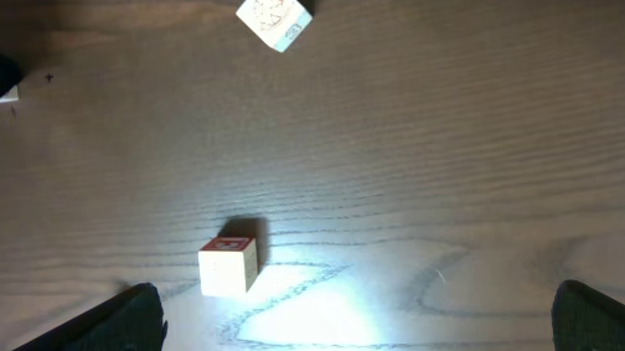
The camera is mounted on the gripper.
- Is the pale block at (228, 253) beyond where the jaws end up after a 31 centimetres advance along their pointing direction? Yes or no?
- no
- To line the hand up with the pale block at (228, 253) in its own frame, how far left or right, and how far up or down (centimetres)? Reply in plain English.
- It's 7.9 centimetres left and 8.6 centimetres down.
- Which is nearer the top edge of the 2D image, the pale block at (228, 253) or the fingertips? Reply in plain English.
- The pale block at (228, 253) is nearer the top of the 2D image than the fingertips.
